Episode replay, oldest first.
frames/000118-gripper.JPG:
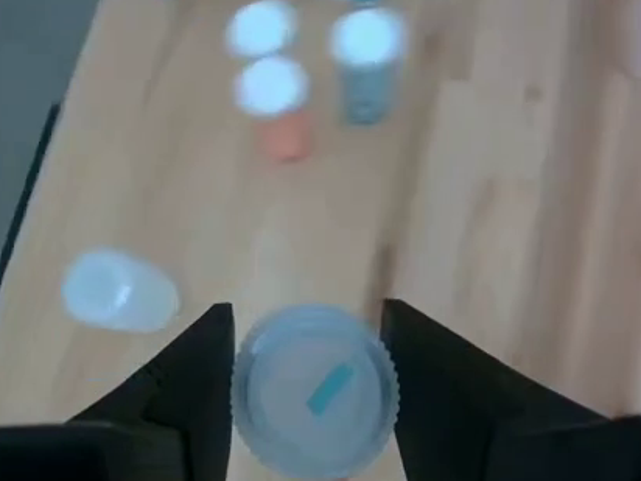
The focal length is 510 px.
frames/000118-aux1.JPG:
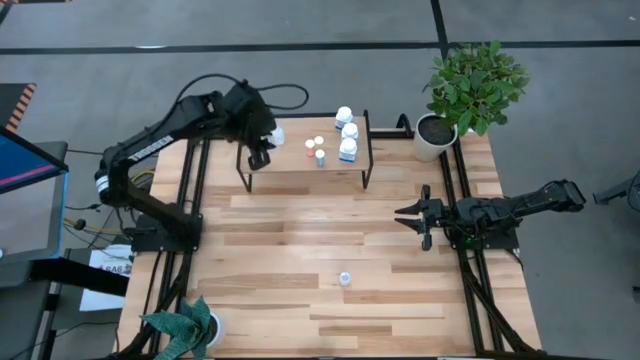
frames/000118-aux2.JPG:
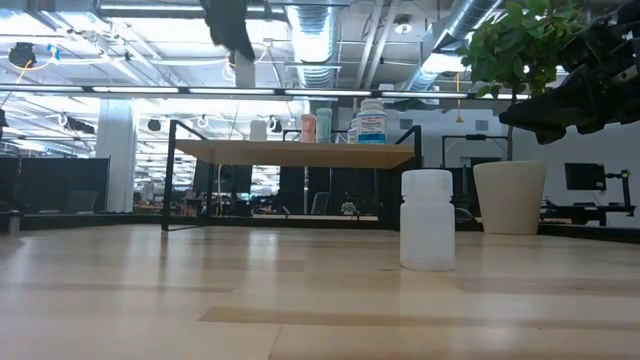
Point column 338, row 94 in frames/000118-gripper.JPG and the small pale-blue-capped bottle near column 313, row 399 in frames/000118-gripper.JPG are 8.5 inches apart.
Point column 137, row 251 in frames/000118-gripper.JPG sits 10.3 inches from the camera.
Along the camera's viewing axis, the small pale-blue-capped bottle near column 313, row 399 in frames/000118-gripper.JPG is 3.5 inches out.
